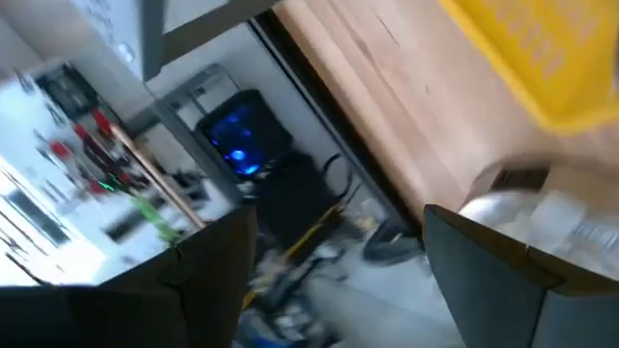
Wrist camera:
Query: Distance from the end of the fingers to the yellow bin near (538, 46), please. Round it.
Result: Estimated at 10 cm.
